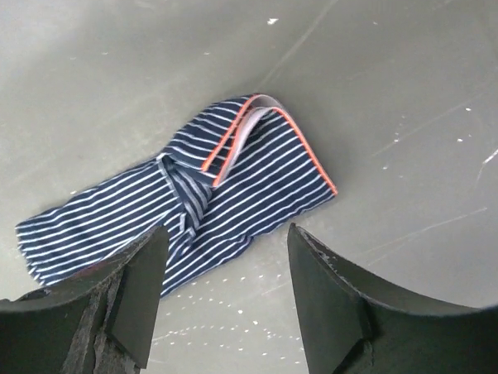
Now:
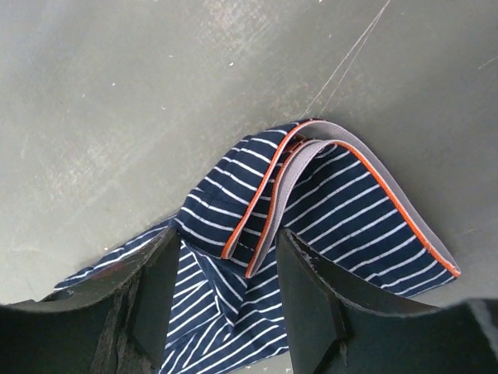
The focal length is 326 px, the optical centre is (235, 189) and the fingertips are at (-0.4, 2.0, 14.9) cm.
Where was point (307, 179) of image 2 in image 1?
[255, 133]
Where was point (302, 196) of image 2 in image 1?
[250, 144]
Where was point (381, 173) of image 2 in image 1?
[299, 130]
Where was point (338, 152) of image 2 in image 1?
[275, 115]
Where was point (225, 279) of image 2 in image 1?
[193, 200]
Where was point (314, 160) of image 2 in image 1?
[260, 121]
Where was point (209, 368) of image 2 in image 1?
[166, 282]
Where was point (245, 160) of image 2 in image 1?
[212, 120]
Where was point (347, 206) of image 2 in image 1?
[278, 150]
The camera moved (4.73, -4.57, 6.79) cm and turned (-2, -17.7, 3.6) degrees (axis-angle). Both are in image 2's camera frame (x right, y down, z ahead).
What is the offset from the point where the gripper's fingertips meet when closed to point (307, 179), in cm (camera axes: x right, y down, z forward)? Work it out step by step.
Same point in image 1: (255, 133)
Lens distortion: small
Without the rotation = (255, 133) rotated by (2, 17.7, -3.6) degrees = (358, 112)
Shift in y = 112 − 179 = -67 px
Pixels from centre = 112 − 189 = -77 px
Depth = (focal length × move down − pixels from centre × move ahead) / shift = (326 × (-4.57) − (-77) × 6.79) / (-67) = (-1489.82 − (-522.83)) / (-67) = -966.99 / (-67) = 14.4 cm
Right of the camera = (x − centre x) × depth / focal length = (307 − 235) × 14.4 / 326 = 3.2 cm
Down from the camera = (y − centre y) × depth / focal length = (179 − 189) × 14.4 / 326 = -0.4 cm
Offset = (right, down, depth) − fingertips = (3.2, -0.4, 14.4) − (-0.4, 2.0, 14.9) = (3.6, -2.4, -0.5) cm
Between the fingers? no
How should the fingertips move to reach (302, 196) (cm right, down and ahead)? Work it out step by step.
Same point in image 1: (250, 144)
Lens distortion: small
Without the rotation = (250, 144) rotated by (2, 17.7, -3.6) degrees = (353, 125)
Shift in y = 125 − 196 = -71 px
Pixels from centre = 125 − 189 = -64 px
Depth = (focal length × move down − pixels from centre × move ahead) / shift = (326 × (-4.57) − (-64) × 6.79) / (-71) = (-1489.82 − (-434.56)) / (-71) = -1055.26 / (-71) = 14.9 cm
Right of the camera = (x − centre x) × depth / focal length = (302 − 235) × 14.9 / 326 = 3.1 cm
Down from the camera = (y − centre y) × depth / focal length = (196 − 189) × 14.9 / 326 = 0.3 cm
Offset = (right, down, depth) − fingertips = (3.1, 0.3, 14.9) − (-0.4, 2.0, 14.9) = (3.5, -1.7, 0.0) cm
Between the fingers? maybe
